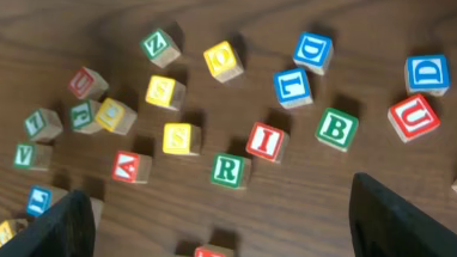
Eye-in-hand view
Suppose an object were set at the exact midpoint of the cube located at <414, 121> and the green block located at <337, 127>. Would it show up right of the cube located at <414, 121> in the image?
no
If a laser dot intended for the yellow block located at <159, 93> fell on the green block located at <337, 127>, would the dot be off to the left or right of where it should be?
right
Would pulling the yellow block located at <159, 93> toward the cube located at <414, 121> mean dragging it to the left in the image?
no
